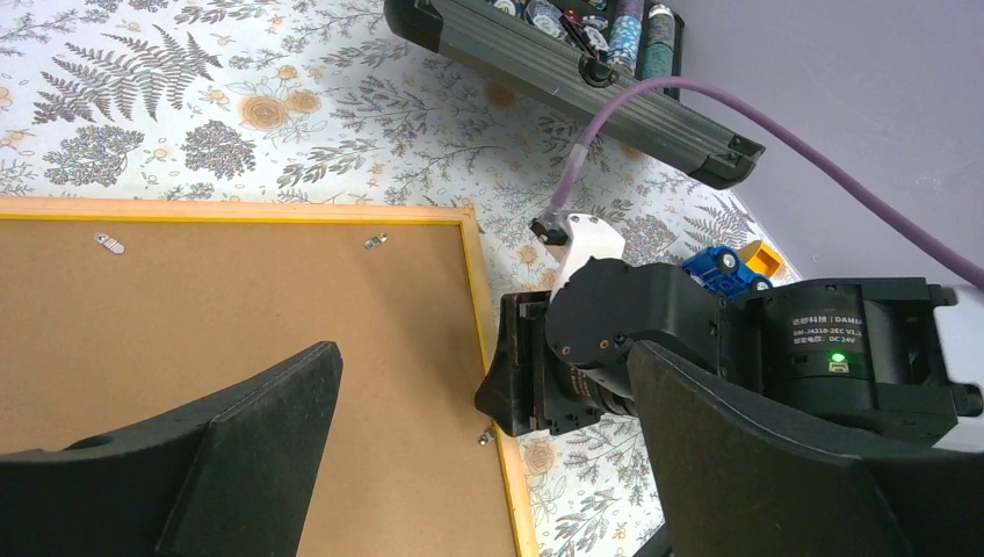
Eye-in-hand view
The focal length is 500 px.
### How much do the fingers need to go left or right to get in line with the brown board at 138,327 (metres)? Tell me briefly.
Estimate: 0.261 meters left.

### How far is the brown board from where the picture was taken (metres)? Tell me briefly.
Depth: 0.365 meters.

### Could you work out how far sideways the hand needs to shift to line up with the small metal clip at 103,238 (metres)? Tell me briefly.
About 0.299 meters left, I think.

### Moving forward 0.099 meters along where it's aimed, does the hand stay short of the small metal clip at 103,238? Reply YES or NO.
YES

